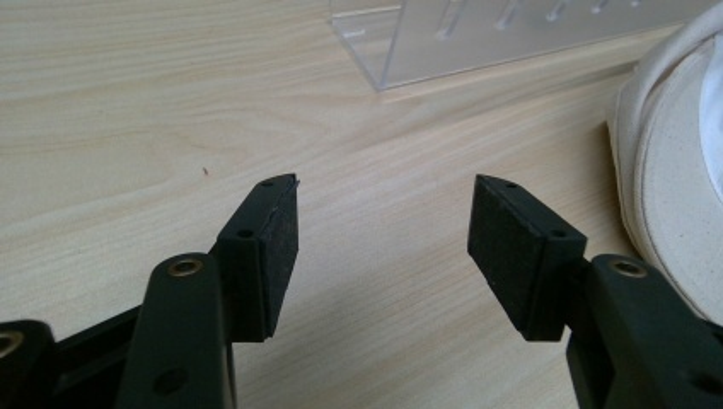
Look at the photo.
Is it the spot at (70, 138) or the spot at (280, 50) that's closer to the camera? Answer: spot at (70, 138)
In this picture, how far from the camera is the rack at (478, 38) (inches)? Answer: 7.6
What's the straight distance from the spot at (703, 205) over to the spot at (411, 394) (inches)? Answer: 6.1
